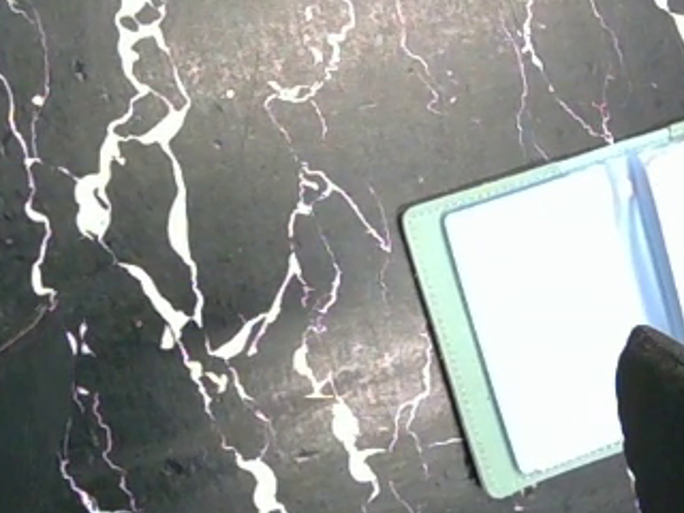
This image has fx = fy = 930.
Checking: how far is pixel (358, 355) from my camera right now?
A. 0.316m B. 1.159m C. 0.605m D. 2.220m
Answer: A.
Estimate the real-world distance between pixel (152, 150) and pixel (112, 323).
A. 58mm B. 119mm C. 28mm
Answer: A.
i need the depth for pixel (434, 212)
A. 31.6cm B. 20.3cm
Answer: A.
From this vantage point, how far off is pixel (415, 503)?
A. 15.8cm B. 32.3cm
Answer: B.
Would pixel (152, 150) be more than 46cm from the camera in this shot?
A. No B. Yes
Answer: A.
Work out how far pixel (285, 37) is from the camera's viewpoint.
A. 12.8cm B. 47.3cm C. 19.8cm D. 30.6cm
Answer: D.
